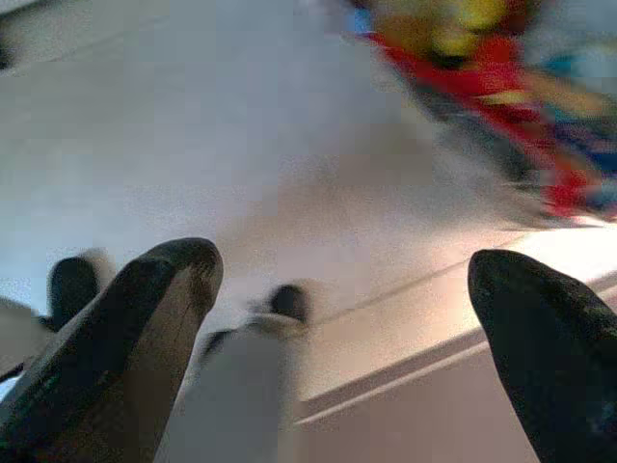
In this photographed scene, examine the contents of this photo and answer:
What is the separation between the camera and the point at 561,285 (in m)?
0.075

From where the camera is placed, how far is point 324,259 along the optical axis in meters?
0.608

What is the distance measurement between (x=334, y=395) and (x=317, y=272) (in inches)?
7.19

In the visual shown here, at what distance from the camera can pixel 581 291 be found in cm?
7.3

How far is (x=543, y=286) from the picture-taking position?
0.076 metres

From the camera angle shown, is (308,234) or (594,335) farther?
(308,234)

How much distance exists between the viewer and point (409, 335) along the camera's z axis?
0.582 meters

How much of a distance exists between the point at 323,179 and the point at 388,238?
5.41 inches

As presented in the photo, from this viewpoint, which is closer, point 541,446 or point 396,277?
point 541,446

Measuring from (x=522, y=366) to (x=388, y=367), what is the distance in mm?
536

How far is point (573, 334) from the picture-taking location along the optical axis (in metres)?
0.065

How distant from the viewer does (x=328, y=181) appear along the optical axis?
2.028 ft

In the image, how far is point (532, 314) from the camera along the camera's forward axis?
0.076 metres

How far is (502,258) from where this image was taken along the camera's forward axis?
9.3 centimetres

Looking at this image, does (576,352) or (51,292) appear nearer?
(576,352)

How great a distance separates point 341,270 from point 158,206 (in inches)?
12.20

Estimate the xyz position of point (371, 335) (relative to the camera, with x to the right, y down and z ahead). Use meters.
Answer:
(0.094, 0.162, 0.584)

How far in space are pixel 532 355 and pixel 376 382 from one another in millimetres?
544

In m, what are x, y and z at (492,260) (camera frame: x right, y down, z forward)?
(0.044, 0.008, 0.094)

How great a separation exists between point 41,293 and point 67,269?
70 millimetres

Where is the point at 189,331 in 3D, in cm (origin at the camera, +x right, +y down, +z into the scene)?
(-2.6, 2.2, 8.4)
